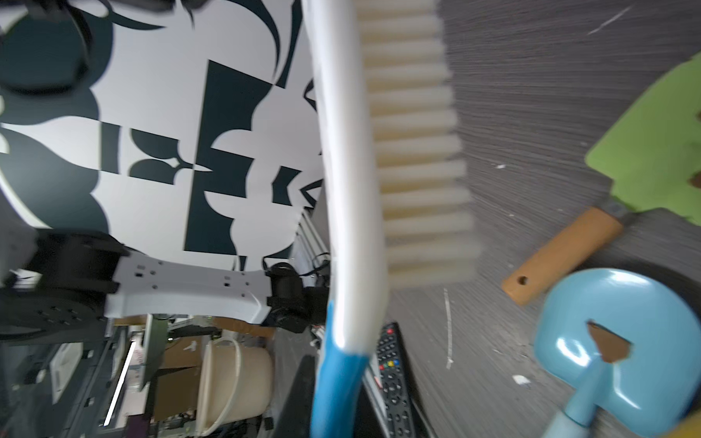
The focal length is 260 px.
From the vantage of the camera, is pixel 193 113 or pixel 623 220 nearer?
pixel 623 220

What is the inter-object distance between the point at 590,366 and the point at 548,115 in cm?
18.1

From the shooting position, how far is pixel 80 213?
0.51m

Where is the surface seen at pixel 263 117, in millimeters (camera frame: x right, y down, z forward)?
(-197, -213, 574)

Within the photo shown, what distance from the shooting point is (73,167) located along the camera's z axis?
18.62 inches

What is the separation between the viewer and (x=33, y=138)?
432 millimetres

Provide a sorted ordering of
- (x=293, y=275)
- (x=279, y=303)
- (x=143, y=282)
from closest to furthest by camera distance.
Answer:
1. (x=143, y=282)
2. (x=279, y=303)
3. (x=293, y=275)

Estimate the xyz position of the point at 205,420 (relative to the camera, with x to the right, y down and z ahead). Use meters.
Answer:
(-0.364, 0.470, 0.626)

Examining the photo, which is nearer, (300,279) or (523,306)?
(523,306)

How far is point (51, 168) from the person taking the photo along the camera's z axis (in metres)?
0.46

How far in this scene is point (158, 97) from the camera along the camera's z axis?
0.48m

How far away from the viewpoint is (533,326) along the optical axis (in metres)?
0.23

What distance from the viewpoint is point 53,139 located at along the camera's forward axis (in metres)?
0.44

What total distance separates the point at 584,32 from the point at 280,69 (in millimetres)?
497

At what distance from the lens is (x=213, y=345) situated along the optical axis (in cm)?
73.3

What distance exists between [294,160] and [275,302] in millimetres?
354

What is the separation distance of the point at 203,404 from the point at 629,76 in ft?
2.92

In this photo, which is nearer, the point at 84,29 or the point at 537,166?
the point at 537,166

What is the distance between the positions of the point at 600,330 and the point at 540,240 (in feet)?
0.22

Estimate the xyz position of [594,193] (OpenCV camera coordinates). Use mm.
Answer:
(177, -18, 205)

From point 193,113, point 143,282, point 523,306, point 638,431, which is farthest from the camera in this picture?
point 193,113

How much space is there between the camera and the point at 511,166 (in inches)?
10.05

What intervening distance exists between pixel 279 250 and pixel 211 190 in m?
0.24
